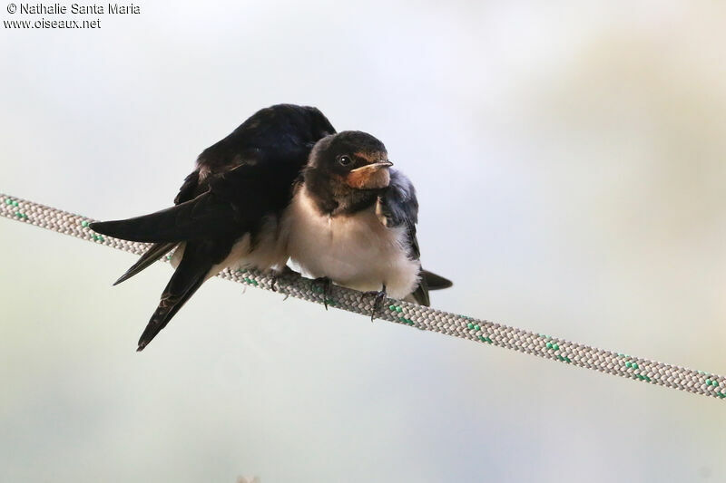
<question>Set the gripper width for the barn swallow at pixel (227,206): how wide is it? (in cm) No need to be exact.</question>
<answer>6 cm</answer>
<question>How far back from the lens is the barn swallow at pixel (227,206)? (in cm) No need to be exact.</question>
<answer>63 cm</answer>
